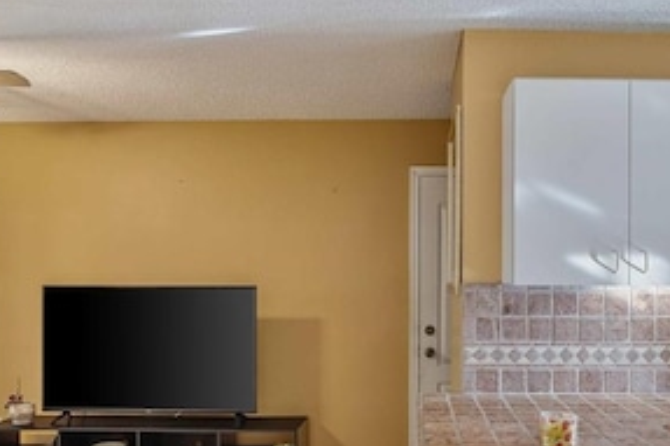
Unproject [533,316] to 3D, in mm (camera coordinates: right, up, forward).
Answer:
(815, -383, 3145)

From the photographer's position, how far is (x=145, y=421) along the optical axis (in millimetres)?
4678

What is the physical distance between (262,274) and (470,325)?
2109 millimetres

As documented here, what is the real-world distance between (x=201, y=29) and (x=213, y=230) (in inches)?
75.7

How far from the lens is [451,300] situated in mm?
3966

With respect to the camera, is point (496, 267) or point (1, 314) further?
point (1, 314)

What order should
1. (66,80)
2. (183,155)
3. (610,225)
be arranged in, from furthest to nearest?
(183,155) > (66,80) > (610,225)

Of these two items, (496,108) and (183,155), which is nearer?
(496,108)

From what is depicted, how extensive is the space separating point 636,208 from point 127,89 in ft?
9.08

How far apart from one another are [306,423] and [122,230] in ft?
5.56

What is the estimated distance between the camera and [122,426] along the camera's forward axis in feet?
15.0

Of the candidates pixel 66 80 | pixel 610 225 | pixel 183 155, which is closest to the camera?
pixel 610 225

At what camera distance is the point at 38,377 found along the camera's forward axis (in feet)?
17.0

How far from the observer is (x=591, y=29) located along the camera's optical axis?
3.16 metres

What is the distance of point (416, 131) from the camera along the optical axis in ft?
16.3

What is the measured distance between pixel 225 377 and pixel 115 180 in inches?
58.9

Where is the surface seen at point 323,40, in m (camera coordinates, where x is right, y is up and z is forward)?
(-0.04, 0.76, 3.46)

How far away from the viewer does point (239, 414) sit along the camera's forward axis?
15.1 ft

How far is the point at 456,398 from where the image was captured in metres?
2.98

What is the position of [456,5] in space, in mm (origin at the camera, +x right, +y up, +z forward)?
(458, 796, 2985)

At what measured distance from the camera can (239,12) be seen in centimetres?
316

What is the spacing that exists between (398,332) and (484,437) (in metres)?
2.74
